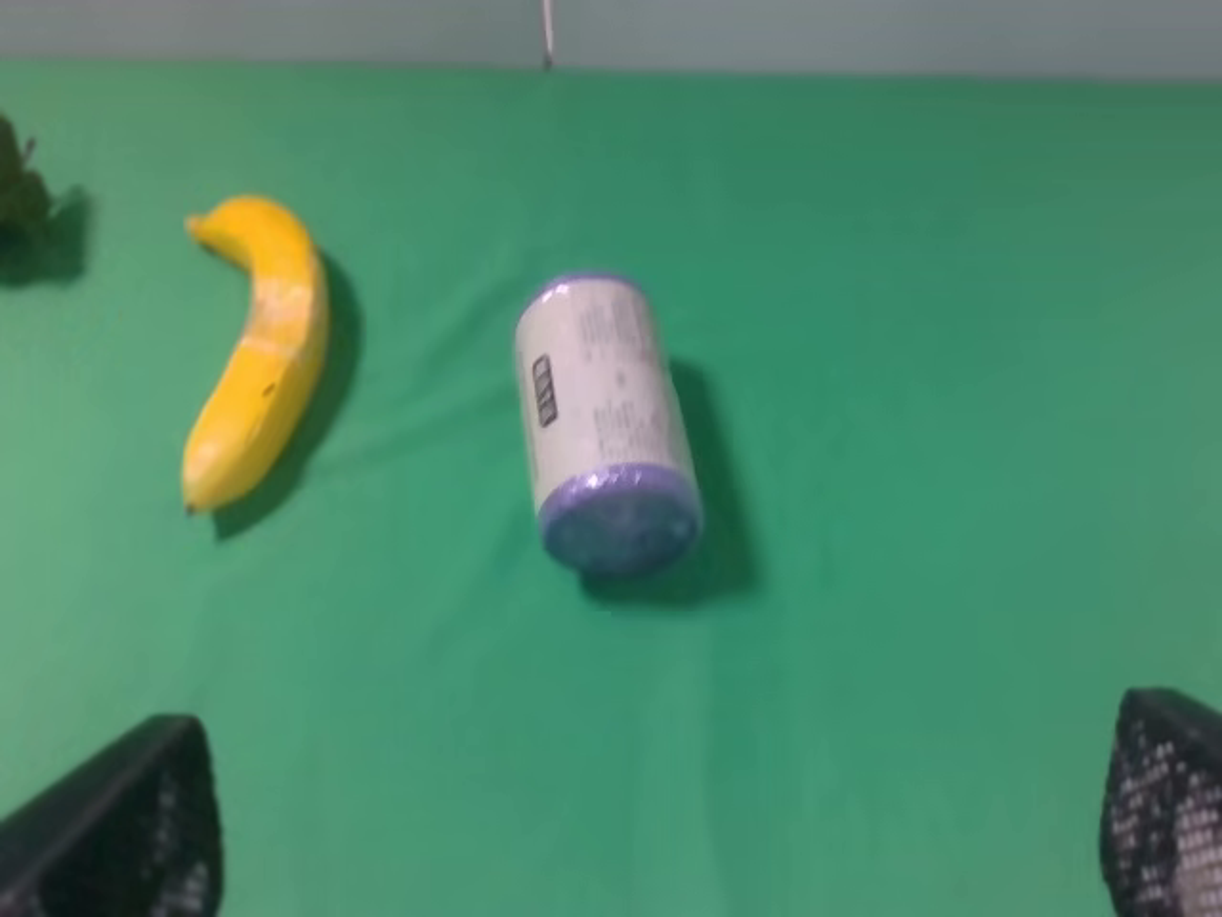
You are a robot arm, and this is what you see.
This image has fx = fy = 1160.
Operator: check: width of the roll < 0.12 m?
Robot: yes
Operator: how long is the thing, the roll
Robot: 0.129 m or so.
Operator: Where along the depth axis is the banana, counting from the camera?
Robot: Close to 0.487 m.
Operator: The roll — depth?
Robot: 0.416 m, roughly.
